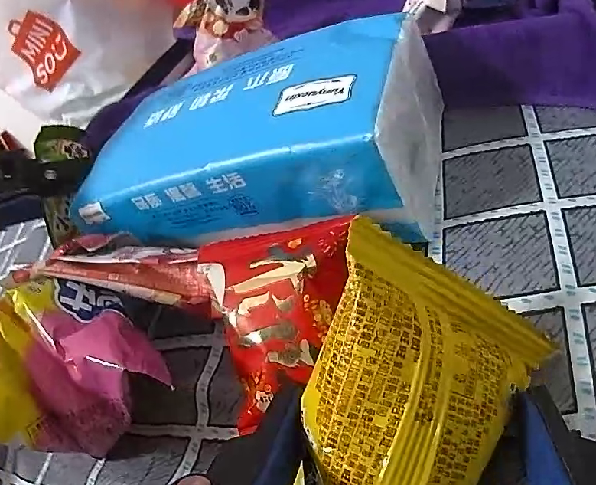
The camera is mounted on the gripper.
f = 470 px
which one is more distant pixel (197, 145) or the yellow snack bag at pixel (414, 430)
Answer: Pixel (197, 145).
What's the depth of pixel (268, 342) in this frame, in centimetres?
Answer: I'd estimate 13.5 cm.
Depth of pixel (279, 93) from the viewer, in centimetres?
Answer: Pixel (279, 93) sits about 16.0 cm away.
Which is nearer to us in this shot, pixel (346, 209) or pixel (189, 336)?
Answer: Pixel (346, 209) is in front.
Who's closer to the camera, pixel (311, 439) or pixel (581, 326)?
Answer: The nearer one is pixel (311, 439).
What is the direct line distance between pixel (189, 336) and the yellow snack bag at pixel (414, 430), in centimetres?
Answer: They're about 12.4 cm apart.
